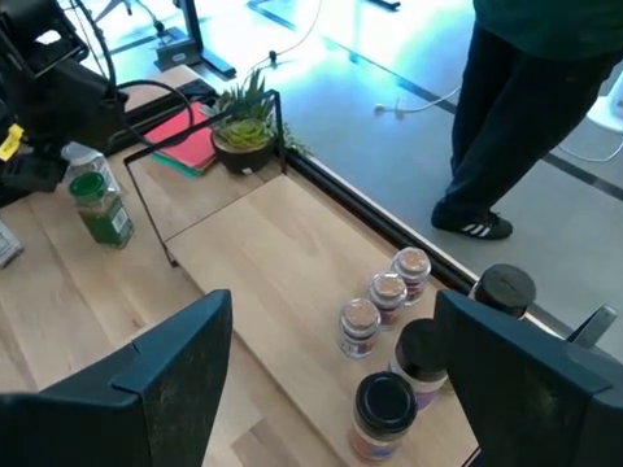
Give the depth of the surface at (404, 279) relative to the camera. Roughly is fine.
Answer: about 438 millimetres
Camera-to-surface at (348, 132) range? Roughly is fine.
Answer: about 2062 millimetres
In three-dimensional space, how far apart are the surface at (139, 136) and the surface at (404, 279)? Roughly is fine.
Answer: about 542 millimetres
